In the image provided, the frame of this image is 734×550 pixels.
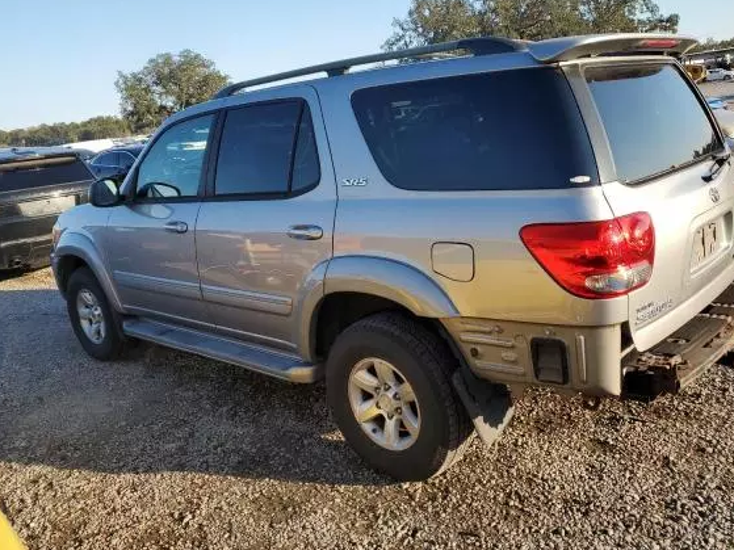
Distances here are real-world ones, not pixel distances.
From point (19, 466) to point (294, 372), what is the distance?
1.71m

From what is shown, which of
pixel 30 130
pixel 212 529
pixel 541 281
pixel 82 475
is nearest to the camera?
pixel 541 281

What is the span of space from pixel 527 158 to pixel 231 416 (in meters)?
2.49

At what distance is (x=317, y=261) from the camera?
3.23m

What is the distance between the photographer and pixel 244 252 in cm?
361

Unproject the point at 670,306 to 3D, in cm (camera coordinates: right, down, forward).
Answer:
(128, 13, 271)

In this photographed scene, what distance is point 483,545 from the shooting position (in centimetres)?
268

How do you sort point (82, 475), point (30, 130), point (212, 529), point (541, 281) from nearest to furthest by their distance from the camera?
point (541, 281) → point (212, 529) → point (82, 475) → point (30, 130)

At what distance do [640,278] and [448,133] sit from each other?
101 centimetres

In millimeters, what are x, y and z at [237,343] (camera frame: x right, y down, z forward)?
(-794, 416, 3966)

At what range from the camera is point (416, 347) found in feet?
9.47

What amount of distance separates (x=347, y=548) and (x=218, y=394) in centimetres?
192

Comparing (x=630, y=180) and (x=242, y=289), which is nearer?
(x=630, y=180)

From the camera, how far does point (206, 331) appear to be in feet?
13.8

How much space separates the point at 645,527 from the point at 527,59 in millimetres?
1980

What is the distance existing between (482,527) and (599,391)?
80cm

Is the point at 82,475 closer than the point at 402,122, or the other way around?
the point at 402,122

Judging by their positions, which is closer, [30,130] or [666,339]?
[666,339]

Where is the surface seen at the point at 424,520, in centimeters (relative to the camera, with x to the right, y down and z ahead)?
(26, 108, 287)

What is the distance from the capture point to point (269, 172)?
3.58 meters

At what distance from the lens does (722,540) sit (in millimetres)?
2542

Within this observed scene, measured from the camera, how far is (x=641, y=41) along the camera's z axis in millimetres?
2849

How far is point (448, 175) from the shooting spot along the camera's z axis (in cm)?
278
